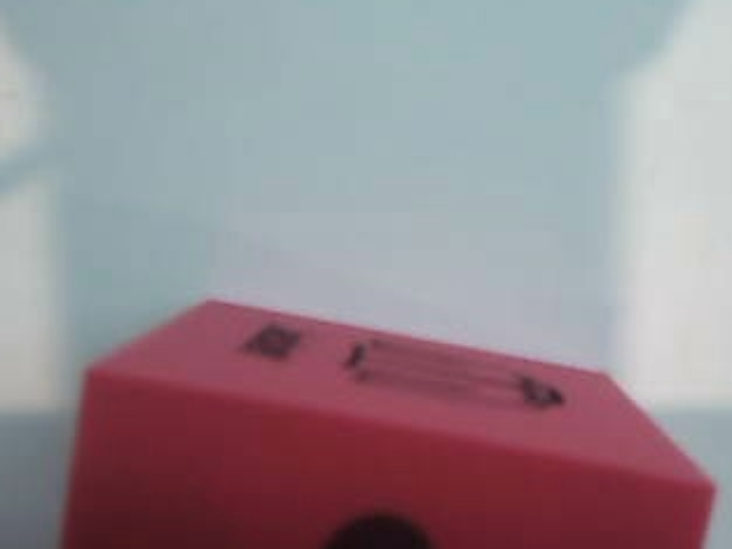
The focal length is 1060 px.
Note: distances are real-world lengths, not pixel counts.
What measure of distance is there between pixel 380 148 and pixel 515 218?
0.063 ft

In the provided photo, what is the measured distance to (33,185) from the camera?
136 millimetres

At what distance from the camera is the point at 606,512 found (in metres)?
0.084

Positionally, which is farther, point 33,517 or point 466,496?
point 33,517

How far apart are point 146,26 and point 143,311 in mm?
35

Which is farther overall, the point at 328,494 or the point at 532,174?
the point at 532,174

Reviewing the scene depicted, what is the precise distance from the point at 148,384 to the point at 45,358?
59 mm

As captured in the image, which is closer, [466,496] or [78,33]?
[466,496]

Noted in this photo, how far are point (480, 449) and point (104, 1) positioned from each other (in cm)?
8.0

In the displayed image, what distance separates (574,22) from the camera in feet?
0.432

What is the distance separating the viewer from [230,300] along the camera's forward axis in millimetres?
136

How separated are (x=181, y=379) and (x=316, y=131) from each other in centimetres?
5.6

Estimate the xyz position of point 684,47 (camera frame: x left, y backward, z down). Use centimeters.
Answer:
(-3.9, -13.1, -2.8)

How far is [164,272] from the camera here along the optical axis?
0.136 metres

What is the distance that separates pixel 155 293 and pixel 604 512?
2.82 inches

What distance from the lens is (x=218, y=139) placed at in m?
0.134

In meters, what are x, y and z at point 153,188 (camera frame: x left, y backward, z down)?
(0.026, -0.135, -0.011)

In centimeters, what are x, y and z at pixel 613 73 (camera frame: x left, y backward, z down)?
(-3.1, -13.2, -2.5)

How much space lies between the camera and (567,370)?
0.429 feet

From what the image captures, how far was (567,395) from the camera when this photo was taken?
11.3 cm

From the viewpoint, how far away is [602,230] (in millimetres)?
134
